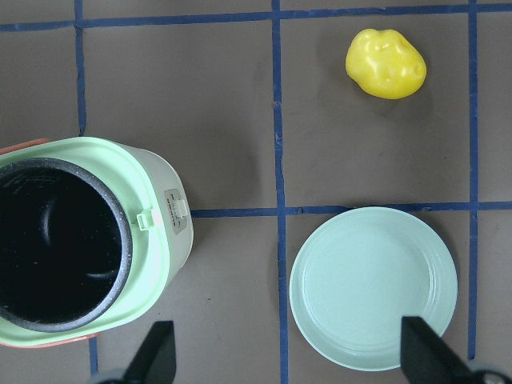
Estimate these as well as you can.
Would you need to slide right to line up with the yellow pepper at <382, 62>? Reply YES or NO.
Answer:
YES
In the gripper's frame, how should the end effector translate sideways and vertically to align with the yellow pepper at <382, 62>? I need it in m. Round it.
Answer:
Move 0.12 m right and 0.18 m up.
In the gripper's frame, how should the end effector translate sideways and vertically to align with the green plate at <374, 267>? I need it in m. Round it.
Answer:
Shift 0.13 m right and 0.06 m down.
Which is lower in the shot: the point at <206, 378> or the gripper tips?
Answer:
In the shot, the point at <206, 378> appears lower than the gripper tips.
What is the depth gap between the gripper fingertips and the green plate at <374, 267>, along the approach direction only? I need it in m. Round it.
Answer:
0.30 m from the fingertips.
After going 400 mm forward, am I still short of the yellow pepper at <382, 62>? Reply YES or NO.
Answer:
NO
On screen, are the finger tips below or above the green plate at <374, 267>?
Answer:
In the shot, the finger tips are below the green plate at <374, 267>.
